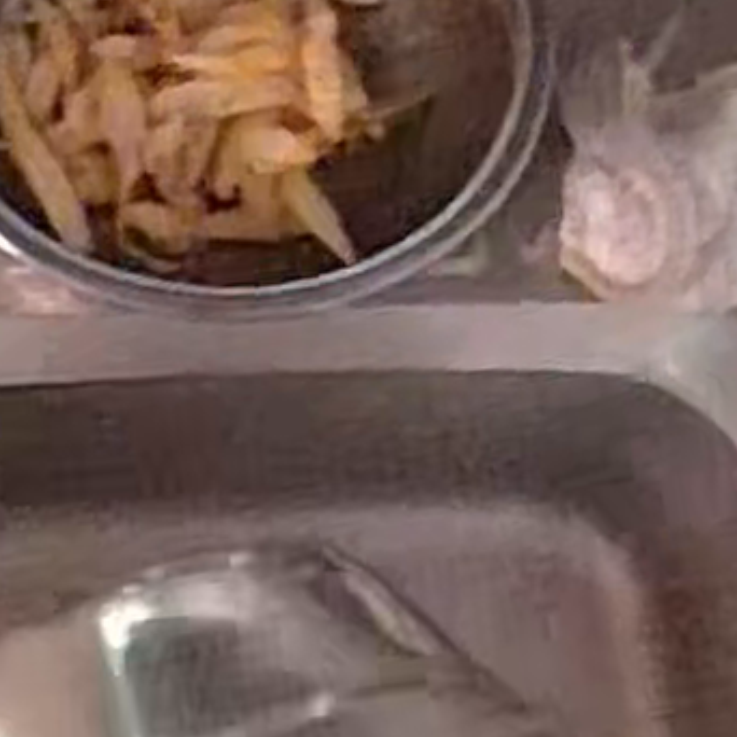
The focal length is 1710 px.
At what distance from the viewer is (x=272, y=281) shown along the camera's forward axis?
0.631 metres

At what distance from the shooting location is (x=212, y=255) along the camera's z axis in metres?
0.631

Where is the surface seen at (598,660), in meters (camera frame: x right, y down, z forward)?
(0.099, 0.127, 0.786)

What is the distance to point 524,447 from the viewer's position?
2.717 feet

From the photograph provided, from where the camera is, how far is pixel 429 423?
0.848 m

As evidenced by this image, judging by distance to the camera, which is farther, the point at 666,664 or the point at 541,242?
the point at 666,664

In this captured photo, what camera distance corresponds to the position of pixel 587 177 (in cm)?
67.7

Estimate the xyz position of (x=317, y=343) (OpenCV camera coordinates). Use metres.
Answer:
(-0.021, -0.010, 0.705)

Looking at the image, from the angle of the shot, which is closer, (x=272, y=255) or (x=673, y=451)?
(x=272, y=255)

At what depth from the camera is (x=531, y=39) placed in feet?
2.092

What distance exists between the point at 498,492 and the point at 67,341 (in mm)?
252

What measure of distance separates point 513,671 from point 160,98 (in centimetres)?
32.3

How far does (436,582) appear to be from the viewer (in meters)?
0.825

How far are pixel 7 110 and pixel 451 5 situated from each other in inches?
7.49

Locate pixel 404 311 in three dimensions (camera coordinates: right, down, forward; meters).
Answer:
(0.014, -0.024, 0.704)

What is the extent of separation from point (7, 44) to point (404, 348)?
201 millimetres

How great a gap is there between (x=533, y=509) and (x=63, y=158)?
30.0cm

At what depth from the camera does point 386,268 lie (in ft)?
2.033

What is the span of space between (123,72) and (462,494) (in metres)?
0.292

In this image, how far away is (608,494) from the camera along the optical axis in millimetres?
808
